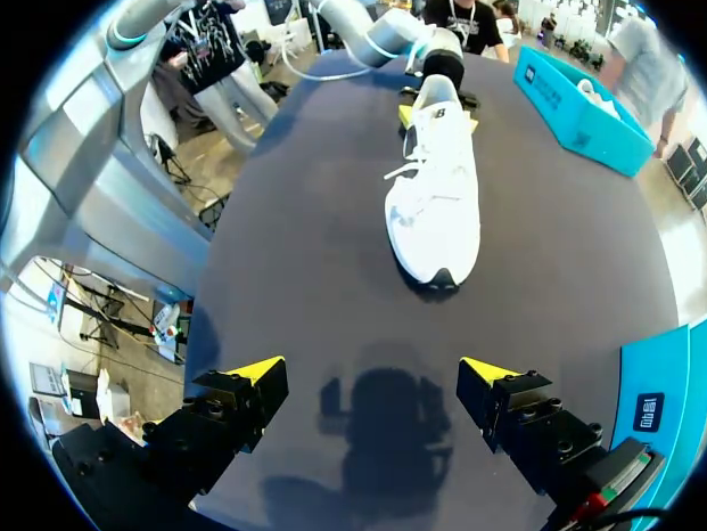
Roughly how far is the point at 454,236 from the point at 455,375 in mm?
143

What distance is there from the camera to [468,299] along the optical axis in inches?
9.58

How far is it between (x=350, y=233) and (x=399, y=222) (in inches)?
3.24

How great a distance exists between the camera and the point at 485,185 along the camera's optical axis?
0.299 metres

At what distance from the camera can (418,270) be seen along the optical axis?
21.8 centimetres

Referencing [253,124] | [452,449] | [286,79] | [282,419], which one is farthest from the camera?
[286,79]

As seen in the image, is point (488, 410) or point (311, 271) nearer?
point (488, 410)

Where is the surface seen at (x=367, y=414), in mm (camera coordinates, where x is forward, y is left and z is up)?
(215, -12, -154)

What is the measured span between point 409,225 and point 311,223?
14.3 cm

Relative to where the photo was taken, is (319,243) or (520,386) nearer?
(520,386)

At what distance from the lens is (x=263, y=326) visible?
27.0cm

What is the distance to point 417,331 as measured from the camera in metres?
0.241

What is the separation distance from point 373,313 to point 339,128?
34.3 cm

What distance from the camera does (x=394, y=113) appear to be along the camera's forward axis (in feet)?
1.292

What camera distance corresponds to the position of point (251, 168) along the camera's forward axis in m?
0.391

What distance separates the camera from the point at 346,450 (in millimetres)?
201

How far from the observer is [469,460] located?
0.171 m

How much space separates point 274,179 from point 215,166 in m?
1.851

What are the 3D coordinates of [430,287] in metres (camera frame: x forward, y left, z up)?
(0.256, -0.086, -0.025)

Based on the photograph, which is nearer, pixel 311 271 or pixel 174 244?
pixel 311 271

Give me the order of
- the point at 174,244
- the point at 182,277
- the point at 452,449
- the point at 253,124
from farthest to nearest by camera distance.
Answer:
the point at 253,124 > the point at 182,277 > the point at 174,244 > the point at 452,449

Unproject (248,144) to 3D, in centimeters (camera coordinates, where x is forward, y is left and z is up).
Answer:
(149.2, 79.0, 89.7)

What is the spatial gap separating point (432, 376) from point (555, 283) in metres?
0.202
